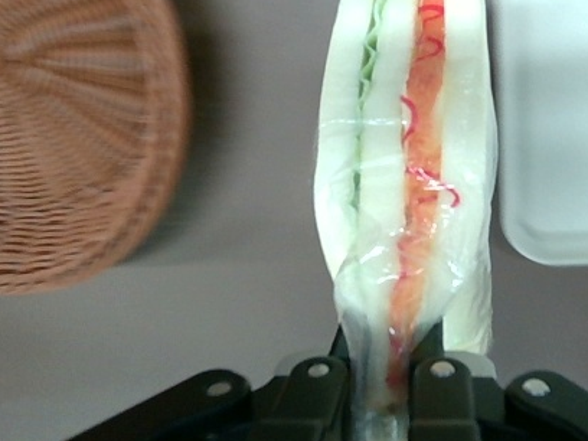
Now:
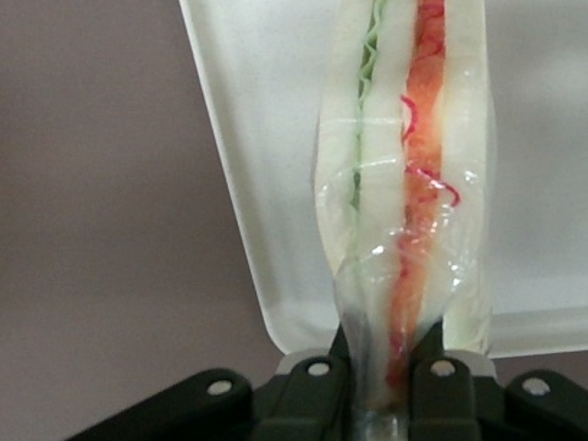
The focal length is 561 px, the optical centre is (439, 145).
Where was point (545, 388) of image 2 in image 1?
on the gripper
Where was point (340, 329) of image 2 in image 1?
on the gripper
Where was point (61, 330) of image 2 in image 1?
hidden
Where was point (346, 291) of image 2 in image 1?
moved
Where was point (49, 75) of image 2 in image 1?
hidden
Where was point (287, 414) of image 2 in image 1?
on the gripper
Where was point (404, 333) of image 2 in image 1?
moved
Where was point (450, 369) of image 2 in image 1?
on the gripper
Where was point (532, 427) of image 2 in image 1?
on the gripper
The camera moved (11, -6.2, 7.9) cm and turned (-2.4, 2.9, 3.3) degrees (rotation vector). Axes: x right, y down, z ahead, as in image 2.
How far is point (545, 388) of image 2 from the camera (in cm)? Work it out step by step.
In image 1: it moves with the camera, so can't triangulate
Estimated depth ≈ 10.8 cm
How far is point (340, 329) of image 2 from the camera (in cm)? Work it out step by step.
In image 1: it moves with the camera, so can't triangulate
Estimated depth ≈ 13.7 cm
